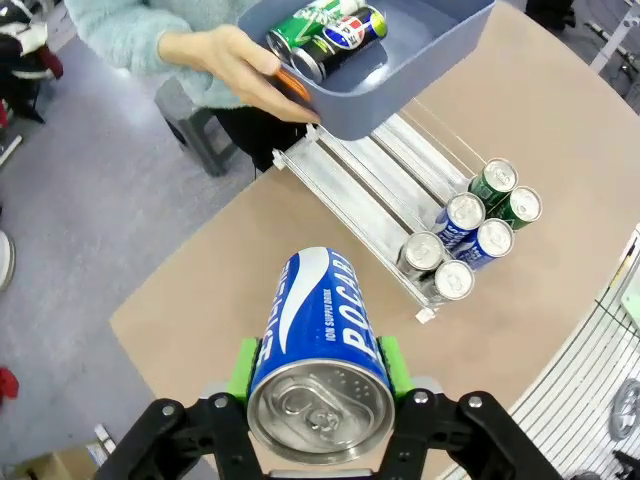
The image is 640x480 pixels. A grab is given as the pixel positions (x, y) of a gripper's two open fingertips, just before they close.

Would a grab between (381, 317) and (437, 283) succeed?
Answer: No

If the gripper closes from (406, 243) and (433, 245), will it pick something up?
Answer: No

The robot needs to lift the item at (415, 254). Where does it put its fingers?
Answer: [[391, 242], [448, 246]]

